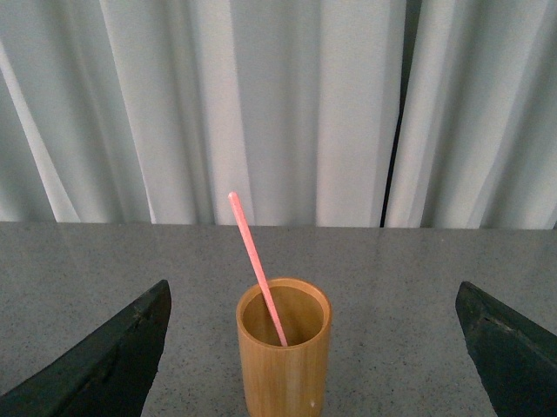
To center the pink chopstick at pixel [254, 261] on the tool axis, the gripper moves 3 cm left and 12 cm down.
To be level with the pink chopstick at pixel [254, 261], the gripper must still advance 17 cm.
